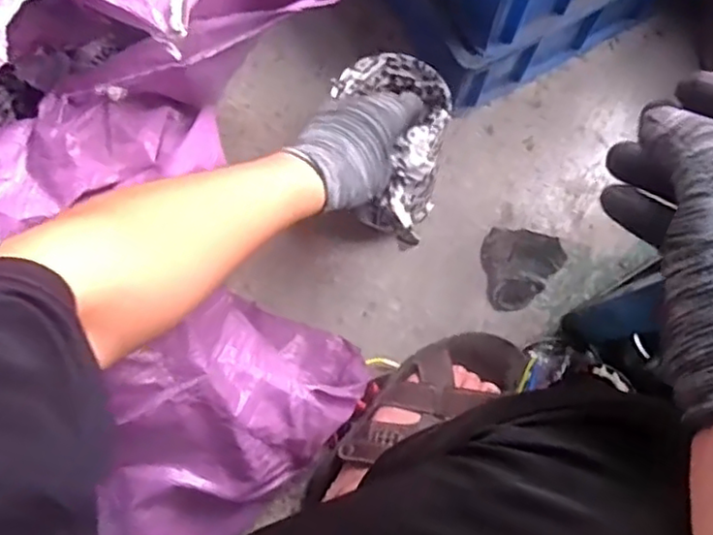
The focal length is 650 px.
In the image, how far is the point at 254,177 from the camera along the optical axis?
48.7 centimetres

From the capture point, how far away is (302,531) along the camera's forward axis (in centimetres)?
36.5

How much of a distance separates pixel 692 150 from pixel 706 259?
44mm

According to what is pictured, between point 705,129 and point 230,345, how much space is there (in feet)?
1.474

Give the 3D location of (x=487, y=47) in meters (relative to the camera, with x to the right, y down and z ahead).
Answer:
(0.142, -0.237, 0.702)

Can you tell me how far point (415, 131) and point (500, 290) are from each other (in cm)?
26.3

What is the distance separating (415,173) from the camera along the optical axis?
63.5cm

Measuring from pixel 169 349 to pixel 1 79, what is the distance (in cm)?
28.6

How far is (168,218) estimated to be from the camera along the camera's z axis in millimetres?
428

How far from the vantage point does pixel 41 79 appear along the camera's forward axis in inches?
23.47

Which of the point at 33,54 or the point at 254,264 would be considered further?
the point at 254,264

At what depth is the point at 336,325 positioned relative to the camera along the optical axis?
0.808 metres

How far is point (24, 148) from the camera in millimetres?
549

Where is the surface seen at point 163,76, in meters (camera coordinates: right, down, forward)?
(-0.176, -0.175, 0.605)

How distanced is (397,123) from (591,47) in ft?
1.360

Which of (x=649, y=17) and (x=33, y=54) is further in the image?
(x=649, y=17)

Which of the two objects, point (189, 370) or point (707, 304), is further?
point (189, 370)

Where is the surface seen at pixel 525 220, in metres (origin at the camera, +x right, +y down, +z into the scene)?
(0.213, -0.059, 0.817)

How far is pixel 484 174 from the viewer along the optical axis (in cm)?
82.6

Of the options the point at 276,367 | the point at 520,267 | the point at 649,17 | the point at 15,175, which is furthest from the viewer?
the point at 649,17

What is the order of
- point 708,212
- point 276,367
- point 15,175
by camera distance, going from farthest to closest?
point 276,367 > point 15,175 > point 708,212

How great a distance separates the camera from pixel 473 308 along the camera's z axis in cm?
80.4

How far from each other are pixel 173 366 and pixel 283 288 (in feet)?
0.953
